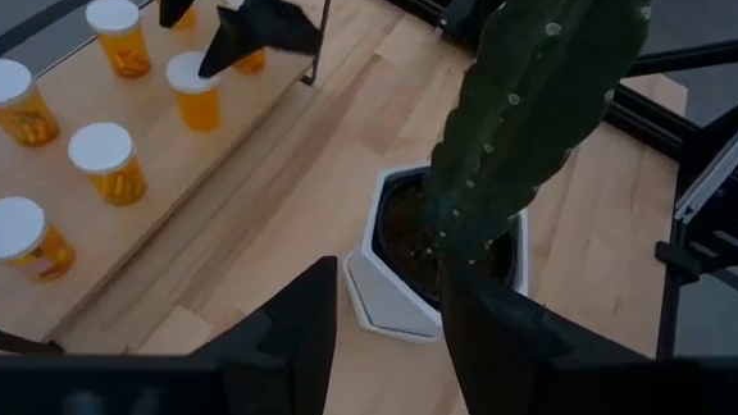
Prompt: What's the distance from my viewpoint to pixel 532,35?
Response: 17.2 centimetres

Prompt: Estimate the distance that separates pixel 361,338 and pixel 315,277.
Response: 33.3 centimetres

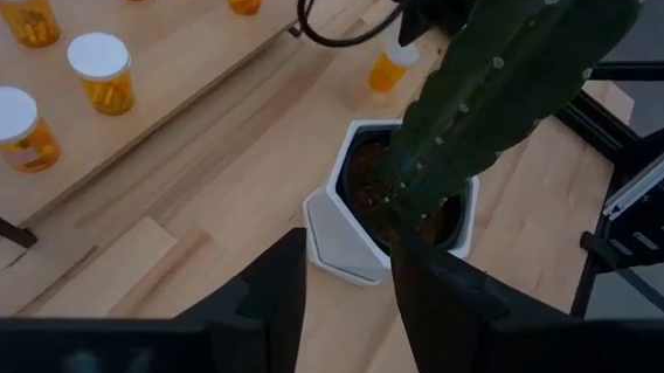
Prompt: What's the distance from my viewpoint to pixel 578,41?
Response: 16.1 centimetres

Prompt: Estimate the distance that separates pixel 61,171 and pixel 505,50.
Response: 35.4 centimetres

